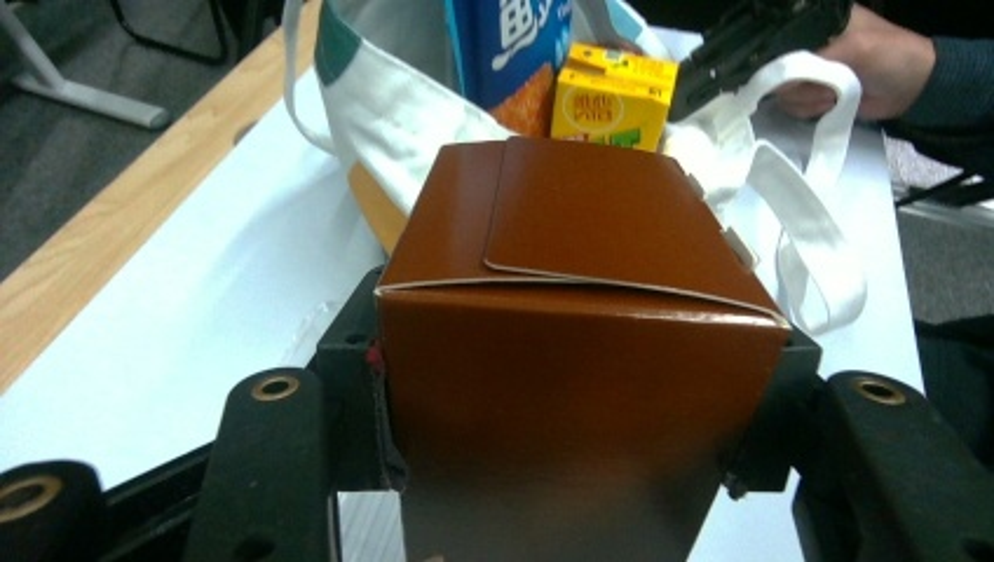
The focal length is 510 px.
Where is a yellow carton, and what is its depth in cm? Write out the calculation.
Location: (613, 83)
Edges: (556, 88), (666, 110)
Span in the image = √((666 − 556)² + (110 − 88)²) = 112 px
Actual span ≈ 6.2 cm
Distance from the camera = focal length × actual span / span in the image = 510 × 6.2 / 112 = 28.2 cm
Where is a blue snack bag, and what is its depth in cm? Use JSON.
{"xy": [509, 33], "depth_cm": 25.1}
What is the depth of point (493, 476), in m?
0.081
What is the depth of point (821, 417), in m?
0.071
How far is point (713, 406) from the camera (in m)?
0.072
